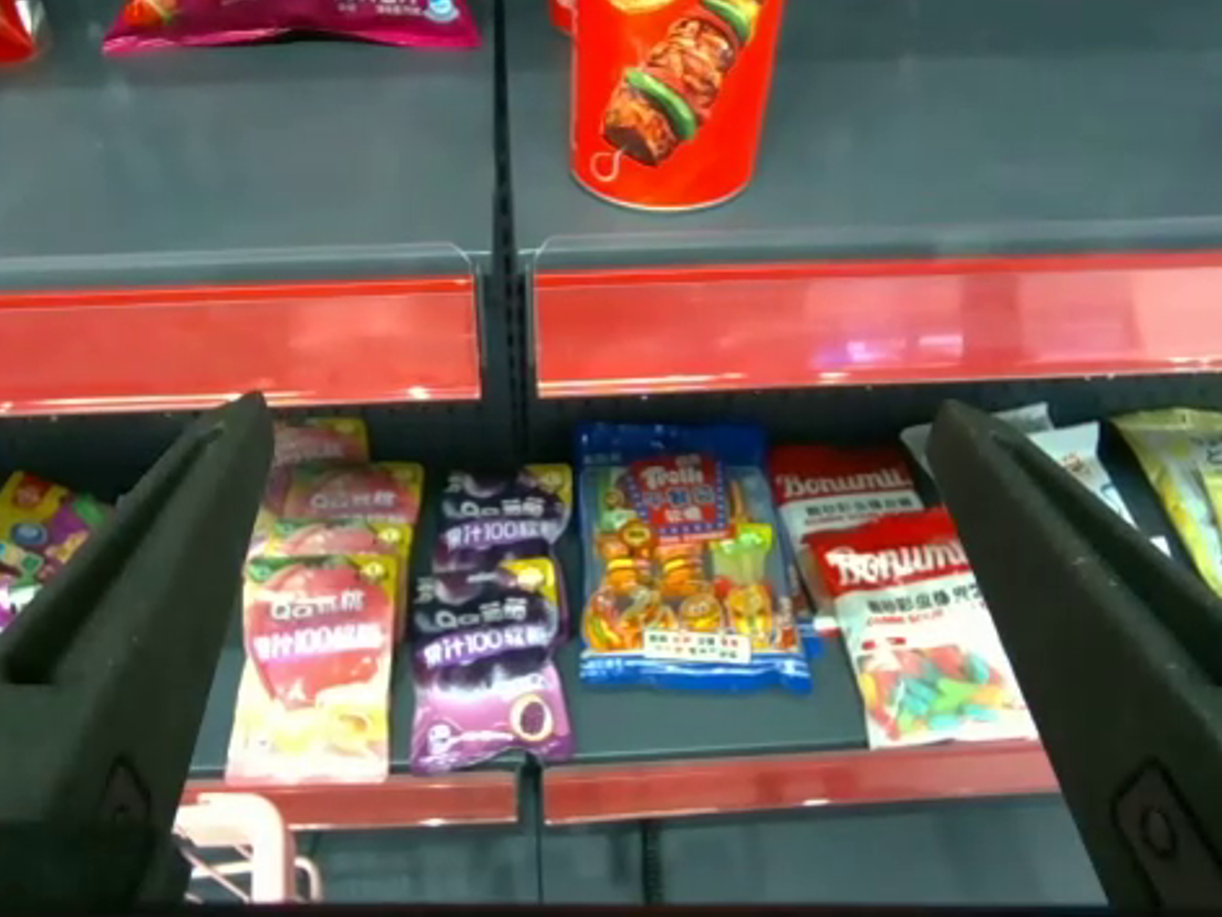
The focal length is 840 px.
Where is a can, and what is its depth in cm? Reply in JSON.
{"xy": [674, 40], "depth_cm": 24.0}
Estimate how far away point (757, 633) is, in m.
0.599
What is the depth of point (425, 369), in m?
0.263
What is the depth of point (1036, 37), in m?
0.360
